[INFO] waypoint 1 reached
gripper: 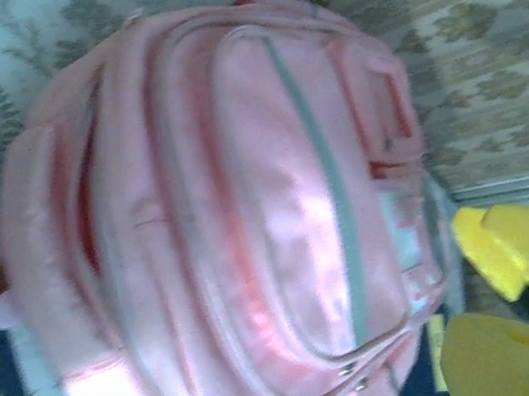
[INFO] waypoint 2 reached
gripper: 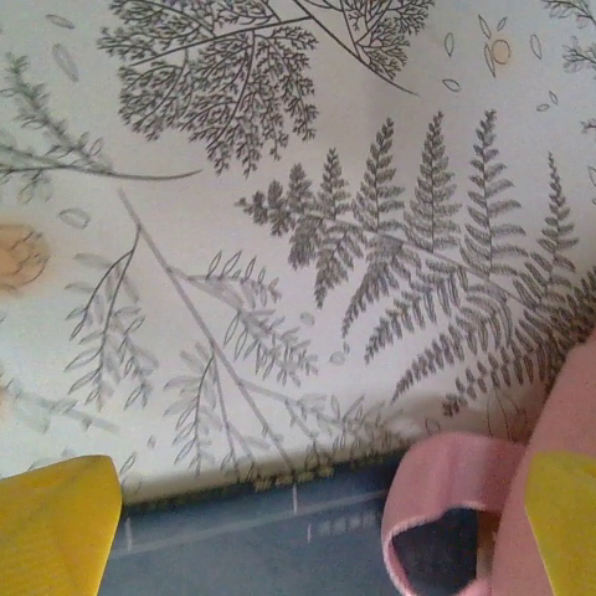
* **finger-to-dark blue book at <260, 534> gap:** 2.8 in.
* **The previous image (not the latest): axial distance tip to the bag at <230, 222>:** 6.7 in.
